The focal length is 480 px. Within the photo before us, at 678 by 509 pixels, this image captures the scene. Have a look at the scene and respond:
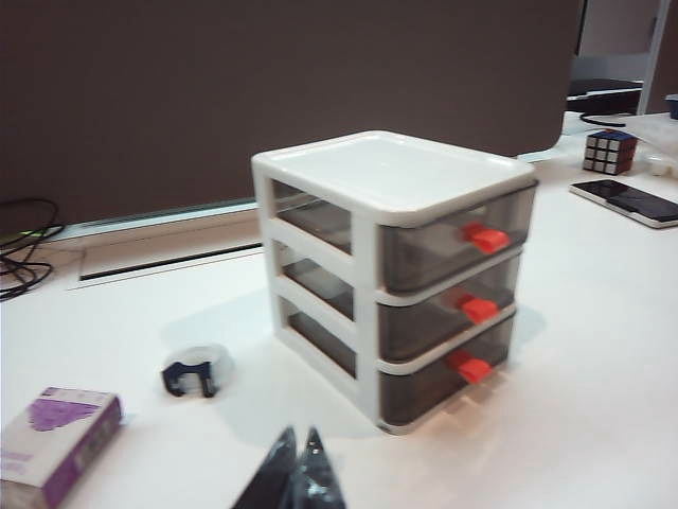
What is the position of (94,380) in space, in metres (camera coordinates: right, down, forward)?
(-0.198, 0.097, 0.378)

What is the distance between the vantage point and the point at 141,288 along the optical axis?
19.98 inches

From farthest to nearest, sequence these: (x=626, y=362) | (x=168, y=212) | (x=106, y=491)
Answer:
(x=168, y=212) → (x=626, y=362) → (x=106, y=491)

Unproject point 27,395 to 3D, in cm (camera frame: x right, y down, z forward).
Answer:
(-24.2, 10.5, 36.4)

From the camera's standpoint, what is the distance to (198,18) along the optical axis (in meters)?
0.563

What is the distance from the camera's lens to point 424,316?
0.962ft

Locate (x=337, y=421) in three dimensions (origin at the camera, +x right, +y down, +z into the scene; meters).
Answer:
(-0.007, 0.114, 0.330)

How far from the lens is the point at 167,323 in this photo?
447mm

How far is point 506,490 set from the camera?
0.278 meters

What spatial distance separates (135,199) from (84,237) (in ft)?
0.282

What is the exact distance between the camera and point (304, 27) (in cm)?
61.2

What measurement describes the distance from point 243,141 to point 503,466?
50.9 centimetres

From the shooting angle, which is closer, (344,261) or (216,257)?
(344,261)

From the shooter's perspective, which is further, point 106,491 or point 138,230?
point 138,230

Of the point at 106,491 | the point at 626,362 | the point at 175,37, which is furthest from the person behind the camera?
the point at 175,37

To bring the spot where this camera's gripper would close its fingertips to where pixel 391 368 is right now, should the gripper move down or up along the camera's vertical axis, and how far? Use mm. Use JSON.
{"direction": "down", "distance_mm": 31}

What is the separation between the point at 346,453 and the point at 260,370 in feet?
0.356

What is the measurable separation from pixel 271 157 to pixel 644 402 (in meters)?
0.316

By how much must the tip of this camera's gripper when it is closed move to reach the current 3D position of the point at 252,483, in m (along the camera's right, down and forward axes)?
(-0.042, 0.085, 0.166)

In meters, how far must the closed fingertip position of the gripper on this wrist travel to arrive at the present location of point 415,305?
0.193

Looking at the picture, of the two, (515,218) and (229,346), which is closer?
(515,218)

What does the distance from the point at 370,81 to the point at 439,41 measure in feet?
0.381

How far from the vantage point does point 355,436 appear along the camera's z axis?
1.043 ft

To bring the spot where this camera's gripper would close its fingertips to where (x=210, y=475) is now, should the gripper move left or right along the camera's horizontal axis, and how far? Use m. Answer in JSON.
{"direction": "left", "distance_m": 0.075}

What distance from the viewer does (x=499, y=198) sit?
295 millimetres

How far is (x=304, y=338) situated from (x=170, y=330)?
5.26 inches

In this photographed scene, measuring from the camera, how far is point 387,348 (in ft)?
0.961
